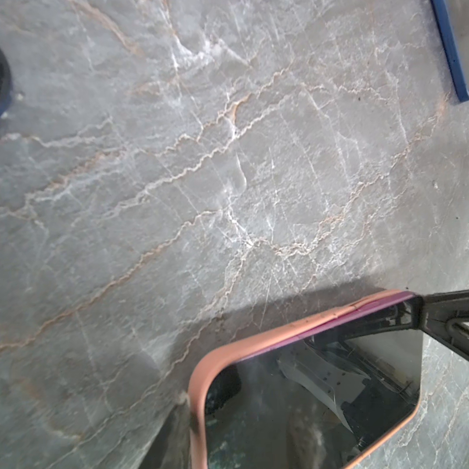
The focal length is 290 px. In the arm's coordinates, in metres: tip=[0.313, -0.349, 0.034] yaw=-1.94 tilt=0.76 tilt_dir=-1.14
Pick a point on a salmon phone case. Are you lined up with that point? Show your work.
Salmon phone case: at (248, 348)
Spot straight below the gripper: (215, 404)
Gap right in the picture ≈ 0.014 m
Gap up in the picture ≈ 0.017 m
Picture right, in the arm's axes = (cos(yaw), sin(yaw)) = (cos(-1.94), sin(-1.94)) = (-0.361, -0.933)
Picture up, in the arm's axes = (-sin(yaw), cos(yaw)) = (0.933, -0.361)
Move = gap right · picture right + gap up · picture up = 0.014 · (-0.361, -0.933) + 0.017 · (0.933, -0.361) = (0.011, -0.019) m
Goal = tip + move = (0.313, -0.349) + (0.011, -0.019) = (0.324, -0.368) m
Length of the move = √(0.011² + (-0.019)²) = 0.022 m
Lined up (within 0.02 m)? 0.022 ≥ 0.02, so no
